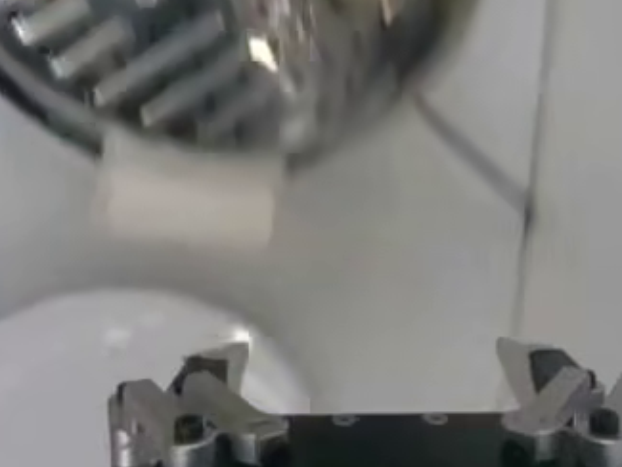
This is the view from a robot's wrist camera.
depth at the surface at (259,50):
36.7 centimeters
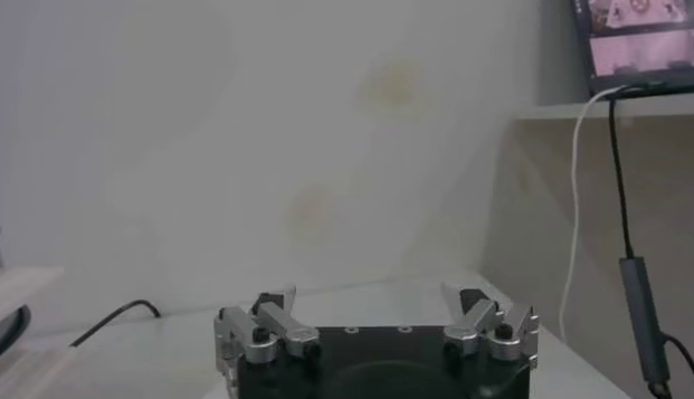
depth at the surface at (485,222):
63.0 centimeters
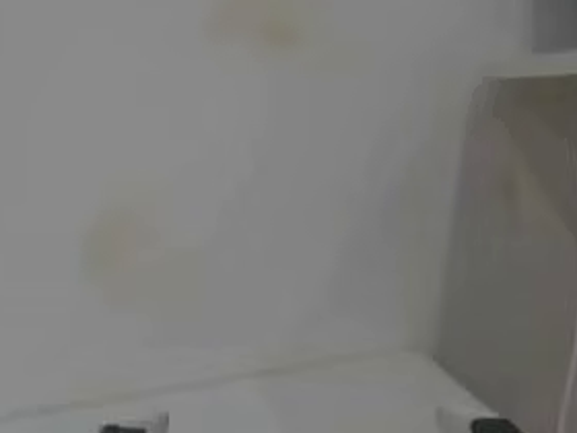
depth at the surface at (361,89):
60.6 centimeters
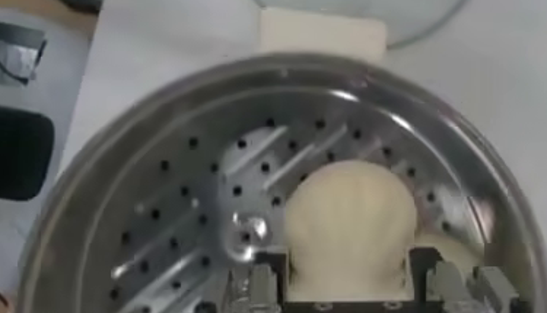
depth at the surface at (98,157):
27.5 centimeters
